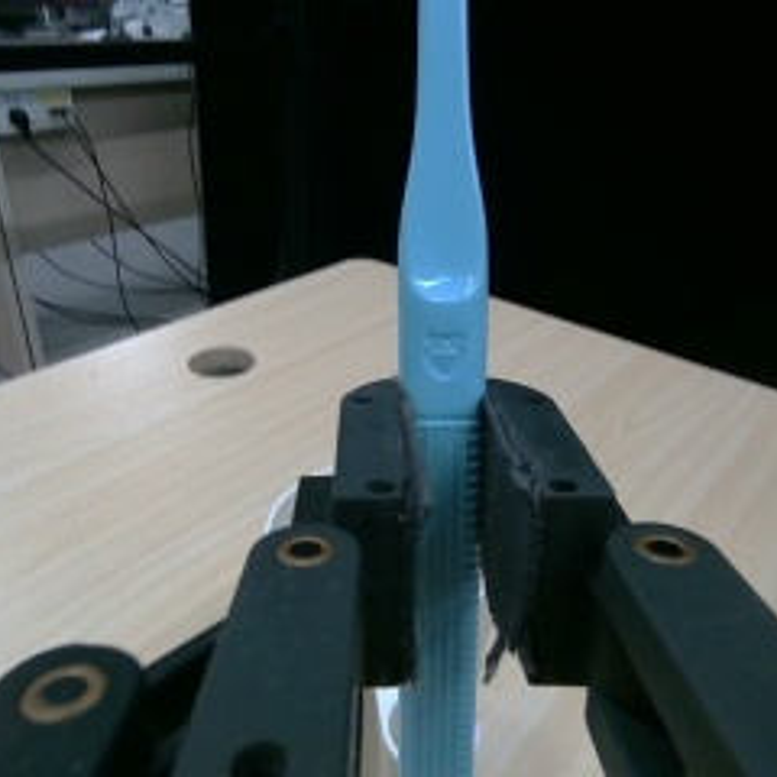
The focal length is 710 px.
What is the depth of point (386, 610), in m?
0.076
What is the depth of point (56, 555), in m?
0.340
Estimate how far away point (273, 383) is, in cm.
49.5
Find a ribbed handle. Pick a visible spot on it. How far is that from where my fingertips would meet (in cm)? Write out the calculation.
Where the fingertips would meet: pixel (445, 435), depth: about 11.4 cm
Ribbed handle: pixel (445, 487), depth: about 9.8 cm
Forward = object depth - fingertip depth = 9.8 - 11.4 = -1.6 cm
Right of the fingertips: about -0.1 cm
Down from the fingertips: about 0.6 cm
Total distance = sqrt(forward^2 + right^2 + down^2) = sqrt((-1.6)^2 + (-0.1)^2 + 0.6^2) = 1.7 cm
